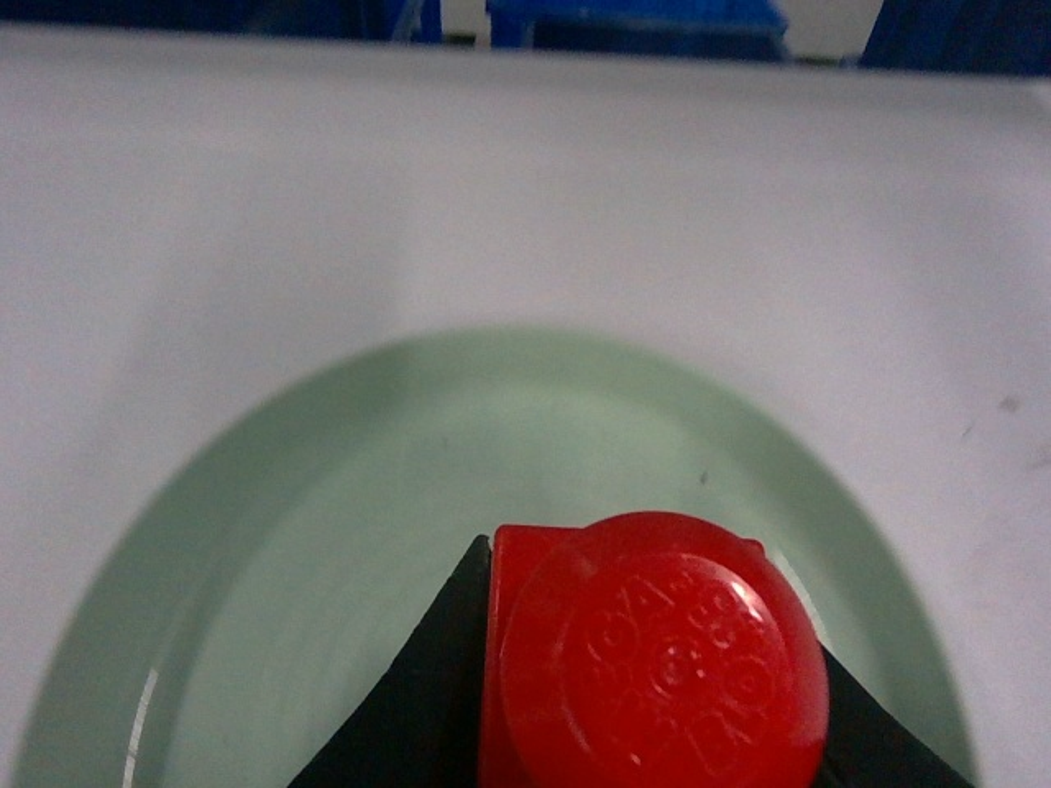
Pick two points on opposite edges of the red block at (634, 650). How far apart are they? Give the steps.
True size ≈ 3.5 cm
Edges: (486, 650), (823, 650)
Apparent size = 823 - 486 = 337 px
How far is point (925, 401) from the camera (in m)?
0.20
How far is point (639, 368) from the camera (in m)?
0.18
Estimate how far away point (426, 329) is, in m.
0.20
